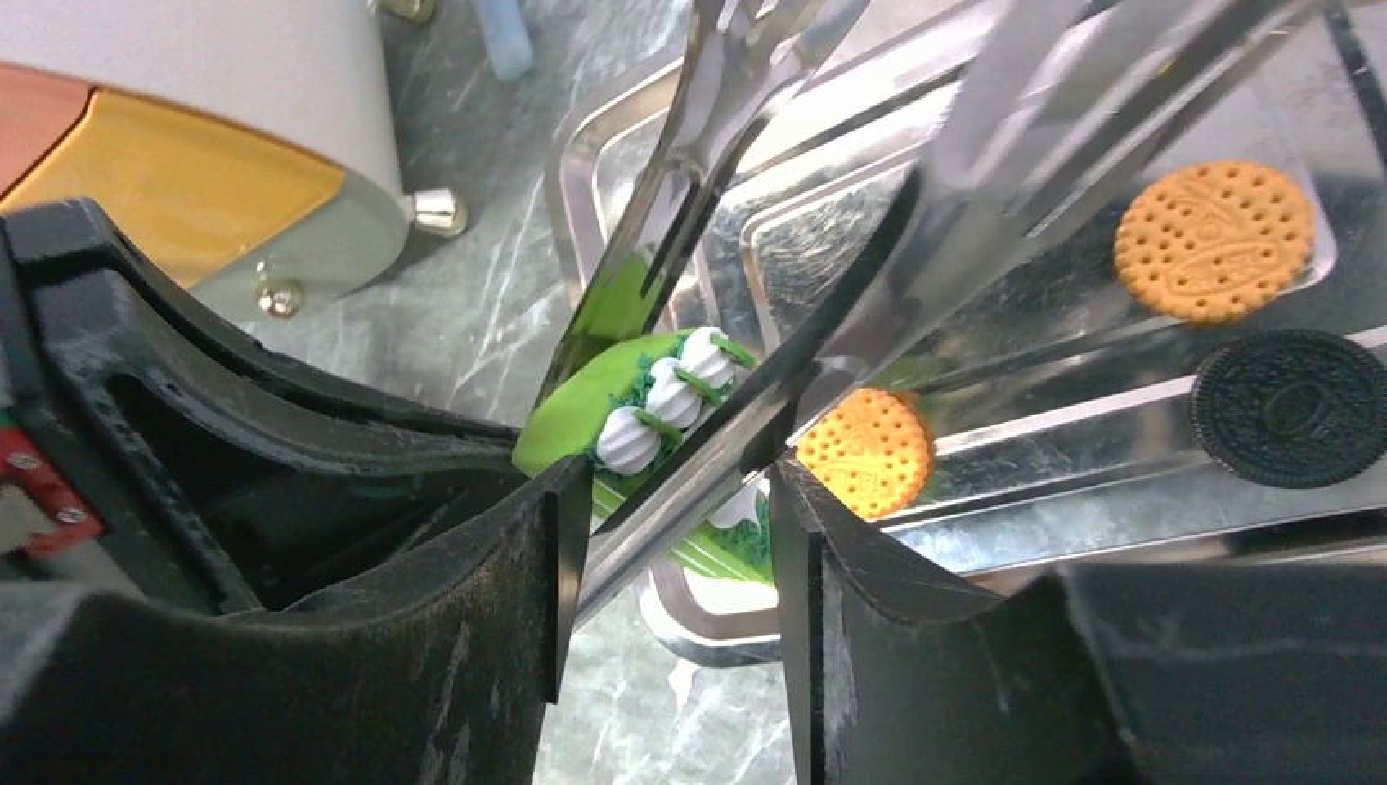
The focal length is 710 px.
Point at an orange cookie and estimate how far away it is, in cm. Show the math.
Location: (1216, 233)
Edges: (1213, 162), (1213, 322)
Apparent size = 322 - 162 = 160 px
Actual size ~ 4.8 cm
Depth = focal length * actual size / apparent size = 710 * 4.8 / 160 = 21.3 cm
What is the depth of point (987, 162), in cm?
9.6
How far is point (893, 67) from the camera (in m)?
0.268
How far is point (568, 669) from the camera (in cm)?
34.1
